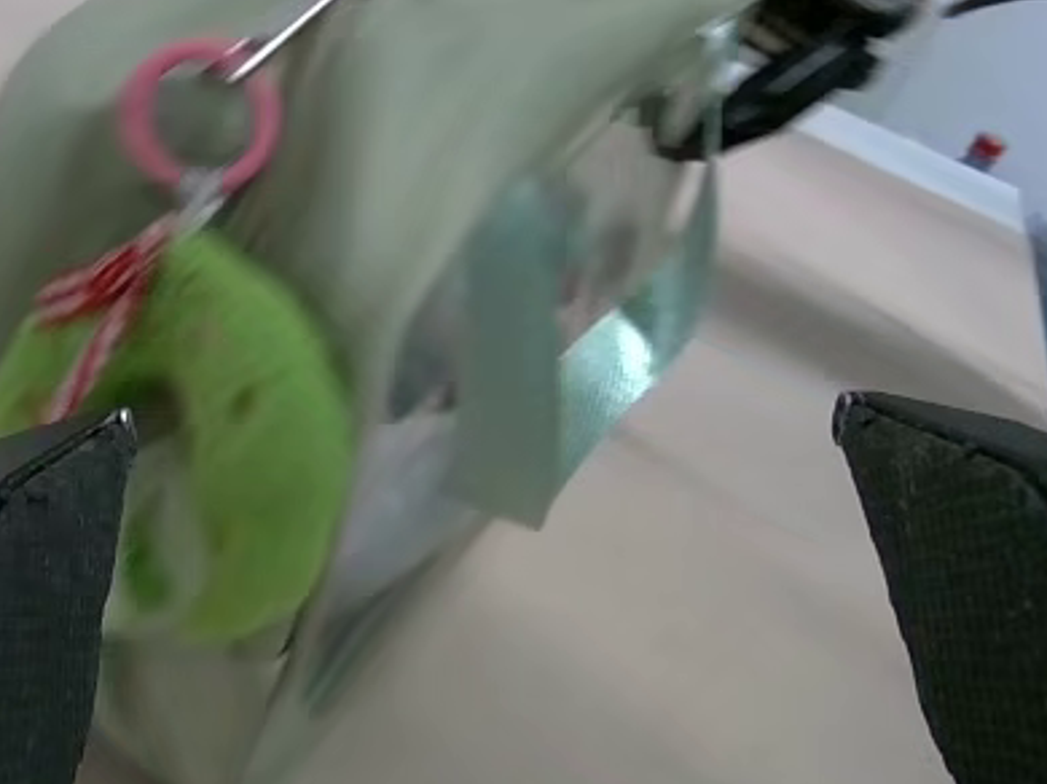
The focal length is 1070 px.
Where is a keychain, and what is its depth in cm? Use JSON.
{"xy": [208, 447], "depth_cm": 13.5}
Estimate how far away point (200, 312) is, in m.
0.14
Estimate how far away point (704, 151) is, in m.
0.28
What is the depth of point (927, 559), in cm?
8.7
